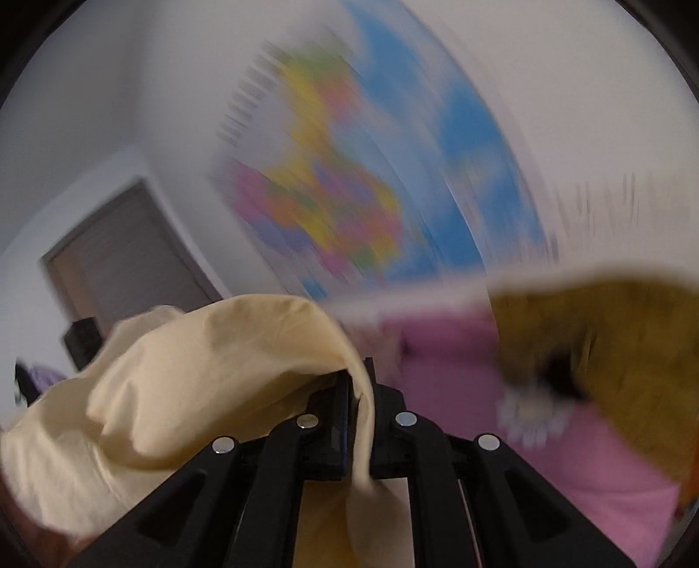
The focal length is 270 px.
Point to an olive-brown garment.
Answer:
(612,350)

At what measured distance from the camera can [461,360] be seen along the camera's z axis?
0.525 metres

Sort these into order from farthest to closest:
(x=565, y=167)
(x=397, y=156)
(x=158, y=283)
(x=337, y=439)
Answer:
(x=158, y=283) > (x=397, y=156) > (x=565, y=167) > (x=337, y=439)

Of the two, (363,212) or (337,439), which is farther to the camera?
(363,212)

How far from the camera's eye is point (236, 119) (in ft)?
1.751

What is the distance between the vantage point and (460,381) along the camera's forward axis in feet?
1.572

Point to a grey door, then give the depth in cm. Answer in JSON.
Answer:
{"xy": [127, 258], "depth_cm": 108.3}

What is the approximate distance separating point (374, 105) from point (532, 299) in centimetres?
41.2

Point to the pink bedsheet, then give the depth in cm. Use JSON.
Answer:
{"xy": [459, 385], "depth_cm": 47.4}

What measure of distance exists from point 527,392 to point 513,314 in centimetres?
13.6

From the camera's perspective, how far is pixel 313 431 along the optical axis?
0.244 feet

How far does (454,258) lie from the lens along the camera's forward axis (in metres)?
0.478

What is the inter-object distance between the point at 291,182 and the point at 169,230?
1105 millimetres

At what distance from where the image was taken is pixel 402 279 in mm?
603

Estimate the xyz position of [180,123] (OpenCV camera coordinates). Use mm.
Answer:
(-622, -643, 668)

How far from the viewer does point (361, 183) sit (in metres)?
0.491

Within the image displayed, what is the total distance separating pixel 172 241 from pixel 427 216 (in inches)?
56.04

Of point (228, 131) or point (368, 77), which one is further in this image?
point (228, 131)

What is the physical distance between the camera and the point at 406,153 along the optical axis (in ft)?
1.293

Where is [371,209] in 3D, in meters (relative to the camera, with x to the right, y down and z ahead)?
(0.038, -0.187, 0.523)
